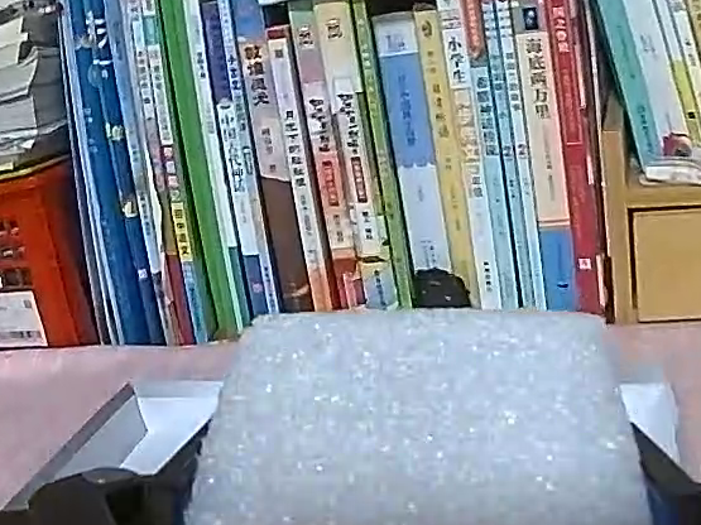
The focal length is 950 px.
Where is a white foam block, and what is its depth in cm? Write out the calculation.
Location: (418, 505)
Edges: (193, 493), (646, 508)
Apparent size = √((646 − 193)² + (508 − 493)²) = 453 px
Actual size ≈ 5.2 cm
Depth = focal length × actual size / apparent size = 950 × 5.2 / 453 = 10.9 cm
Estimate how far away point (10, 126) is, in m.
0.59
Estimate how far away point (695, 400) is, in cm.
48.3
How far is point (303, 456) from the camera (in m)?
0.11
